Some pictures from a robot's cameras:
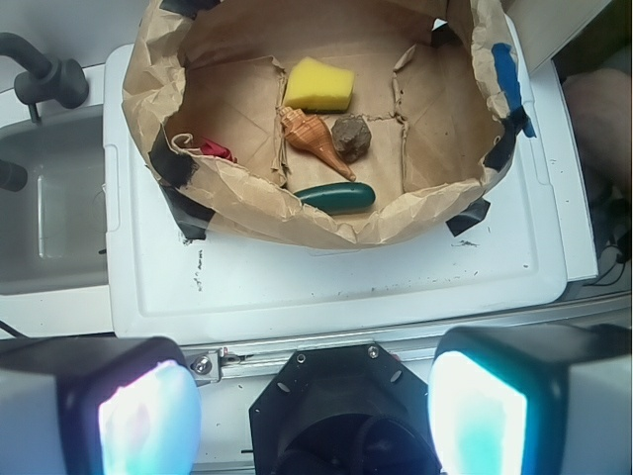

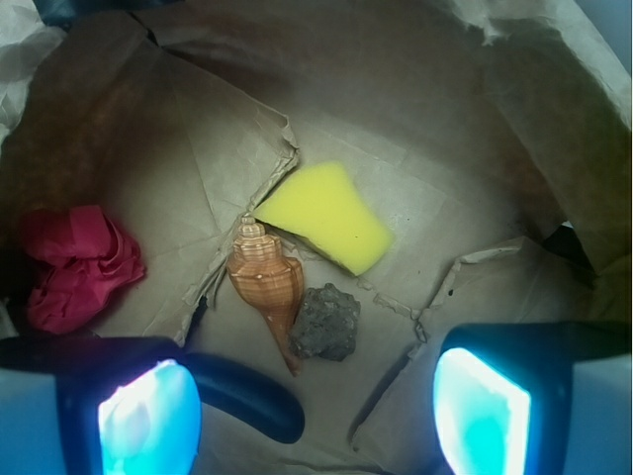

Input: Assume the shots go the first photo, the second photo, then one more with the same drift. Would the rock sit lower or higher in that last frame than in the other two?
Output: lower
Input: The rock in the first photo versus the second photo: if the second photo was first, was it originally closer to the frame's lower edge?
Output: yes
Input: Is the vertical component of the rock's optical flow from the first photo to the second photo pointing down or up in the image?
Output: down
